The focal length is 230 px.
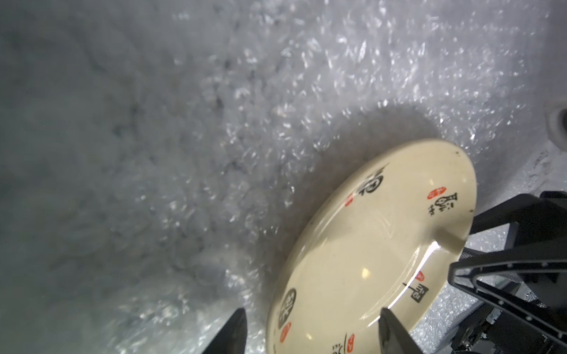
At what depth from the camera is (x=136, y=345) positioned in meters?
0.092

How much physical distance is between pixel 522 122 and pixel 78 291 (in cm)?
28.7

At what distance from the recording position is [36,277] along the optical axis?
72mm

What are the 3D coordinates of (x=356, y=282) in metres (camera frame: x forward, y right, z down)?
(0.136, 0.045, 0.061)

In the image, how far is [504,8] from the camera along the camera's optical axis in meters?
0.119

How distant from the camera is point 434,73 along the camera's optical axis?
0.366 feet

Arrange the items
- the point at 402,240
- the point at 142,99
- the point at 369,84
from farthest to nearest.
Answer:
the point at 402,240 → the point at 369,84 → the point at 142,99

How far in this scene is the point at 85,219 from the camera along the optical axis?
72mm

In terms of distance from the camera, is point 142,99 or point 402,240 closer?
point 142,99

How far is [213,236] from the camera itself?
0.297 ft

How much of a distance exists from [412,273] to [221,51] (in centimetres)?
17.6

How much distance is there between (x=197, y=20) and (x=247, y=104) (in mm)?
24

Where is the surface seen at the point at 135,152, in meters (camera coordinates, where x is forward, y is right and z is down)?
(0.072, -0.042, -0.006)

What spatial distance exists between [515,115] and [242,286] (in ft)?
0.735

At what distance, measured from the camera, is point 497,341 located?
0.320 meters

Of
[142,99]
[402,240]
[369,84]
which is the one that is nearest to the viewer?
[142,99]

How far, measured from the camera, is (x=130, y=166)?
0.072 meters

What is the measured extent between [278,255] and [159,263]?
4.7 cm

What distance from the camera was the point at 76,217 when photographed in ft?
0.233

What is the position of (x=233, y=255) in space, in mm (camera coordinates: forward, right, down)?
(97, -20, 31)

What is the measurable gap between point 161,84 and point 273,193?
1.95 inches

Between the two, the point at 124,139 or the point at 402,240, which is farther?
the point at 402,240

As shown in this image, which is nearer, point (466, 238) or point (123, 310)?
point (123, 310)
